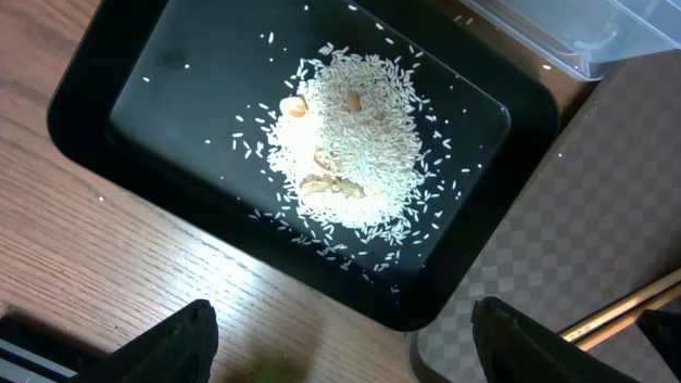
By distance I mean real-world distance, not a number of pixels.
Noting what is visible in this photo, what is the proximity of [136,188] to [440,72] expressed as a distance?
0.705ft

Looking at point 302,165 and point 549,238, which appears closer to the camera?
point 302,165

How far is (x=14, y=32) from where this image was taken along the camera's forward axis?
0.23m

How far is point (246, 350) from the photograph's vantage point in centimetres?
27.8

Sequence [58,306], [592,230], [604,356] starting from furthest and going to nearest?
1. [604,356]
2. [592,230]
3. [58,306]

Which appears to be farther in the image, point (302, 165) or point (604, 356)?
point (604, 356)

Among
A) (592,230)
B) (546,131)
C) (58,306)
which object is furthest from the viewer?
(592,230)

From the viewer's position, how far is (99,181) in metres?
0.25

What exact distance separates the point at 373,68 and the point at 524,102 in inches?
4.22

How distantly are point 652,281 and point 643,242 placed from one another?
0.04m

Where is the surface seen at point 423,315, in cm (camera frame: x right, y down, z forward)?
(5.8, 8.7, 24.8)

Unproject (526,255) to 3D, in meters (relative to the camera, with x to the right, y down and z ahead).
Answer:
(0.148, 0.051, 0.279)

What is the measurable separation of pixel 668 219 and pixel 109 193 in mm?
433

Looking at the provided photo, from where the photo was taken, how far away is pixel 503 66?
23.0cm

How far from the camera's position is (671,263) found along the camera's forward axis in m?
0.29

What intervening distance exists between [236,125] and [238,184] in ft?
0.14

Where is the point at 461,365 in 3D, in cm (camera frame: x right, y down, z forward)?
(10.0, 14.5, 29.0)

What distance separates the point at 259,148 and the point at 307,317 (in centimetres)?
13.6

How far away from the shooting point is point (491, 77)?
24.2 centimetres

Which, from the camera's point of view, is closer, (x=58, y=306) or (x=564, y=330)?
(x=58, y=306)

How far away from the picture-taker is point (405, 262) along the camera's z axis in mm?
271

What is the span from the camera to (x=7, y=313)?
0.26m

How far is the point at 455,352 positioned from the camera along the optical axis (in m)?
0.29
